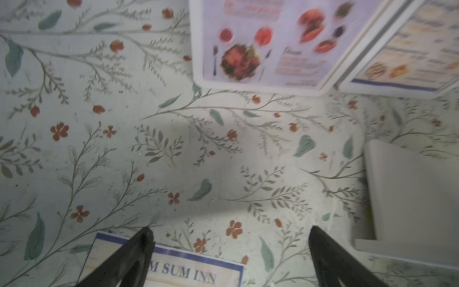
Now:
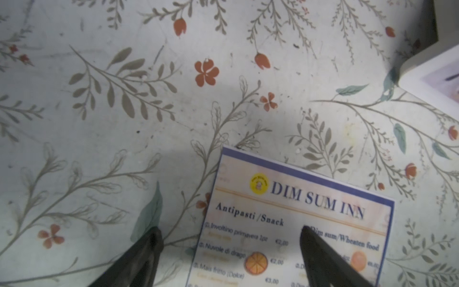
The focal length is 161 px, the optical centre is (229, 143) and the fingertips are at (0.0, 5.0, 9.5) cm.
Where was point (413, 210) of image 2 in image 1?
[243, 159]
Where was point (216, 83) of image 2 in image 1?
[68, 134]
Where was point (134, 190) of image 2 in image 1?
[20, 224]
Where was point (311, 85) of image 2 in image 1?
[138, 110]
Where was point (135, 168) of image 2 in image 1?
[19, 209]
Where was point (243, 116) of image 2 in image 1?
[93, 147]
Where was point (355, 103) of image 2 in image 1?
[175, 108]
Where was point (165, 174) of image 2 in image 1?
[42, 205]
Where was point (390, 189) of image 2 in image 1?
[220, 152]
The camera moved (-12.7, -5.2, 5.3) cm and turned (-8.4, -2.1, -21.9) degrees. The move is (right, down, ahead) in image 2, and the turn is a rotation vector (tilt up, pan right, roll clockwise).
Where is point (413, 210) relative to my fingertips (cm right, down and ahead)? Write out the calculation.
Match in image 1: (243, 159)
Lens distortion: small
Corrected for the turn = (243, 159) rotated by (8.4, 2.1, 21.9) degrees = (246, 141)
Disparity in x = 246 - 413 = -167 px
Pixels from centre = 246 - 229 = 17 px
Depth = (focal length * move right - pixels from centre * move ahead) / disparity = (161 * (-12.7) - 17 * 5.3) / (-167) = (-2044.7 - 90.1) / (-167) = -2134.8 / (-167) = 12.8 cm
Right of the camera ≈ 14.7 cm
Down from the camera ≈ 5.0 cm
Offset = (right, down, depth) - fingertips = (14.7, 5.0, 12.8) - (0.0, 5.0, 9.5) = (14.7, 0.0, 3.3) cm
Between the fingers? no
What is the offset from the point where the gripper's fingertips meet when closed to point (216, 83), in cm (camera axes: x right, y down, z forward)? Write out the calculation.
Match in image 1: (68, 134)
Lens distortion: small
Corrected for the turn = (68, 134) rotated by (8.4, 2.1, 21.9) degrees = (92, 52)
Disparity in x = 92 - 216 = -124 px
Pixels from centre = 92 - 229 = -137 px
Depth = (focal length * move right - pixels from centre * move ahead) / disparity = (161 * (-12.7) - (-137) * 5.3) / (-124) = (-2044.7 - (-726.1)) / (-124) = -1318.6 / (-124) = 10.6 cm
Right of the camera ≈ -0.9 cm
Down from the camera ≈ -3.7 cm
Offset = (right, down, depth) - fingertips = (-0.9, -3.7, 10.6) - (0.0, 5.0, 9.5) = (-0.9, -8.7, 1.1) cm
Between the fingers? no
